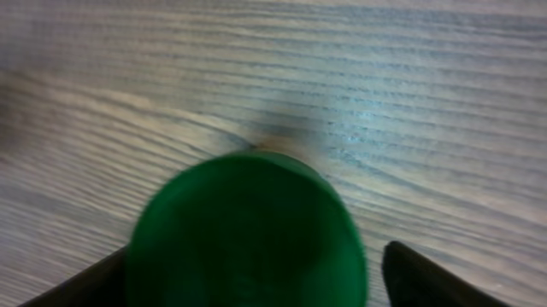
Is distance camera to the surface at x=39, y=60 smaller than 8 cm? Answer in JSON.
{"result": false}
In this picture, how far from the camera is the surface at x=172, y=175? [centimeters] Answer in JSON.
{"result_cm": 16.1}
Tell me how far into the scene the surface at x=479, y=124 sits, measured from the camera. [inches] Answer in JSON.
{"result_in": 5.7}
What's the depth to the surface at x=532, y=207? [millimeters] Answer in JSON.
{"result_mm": 144}
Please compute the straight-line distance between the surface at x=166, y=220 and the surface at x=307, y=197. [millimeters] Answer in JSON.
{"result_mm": 36}
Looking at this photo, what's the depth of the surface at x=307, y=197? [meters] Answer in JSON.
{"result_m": 0.070}
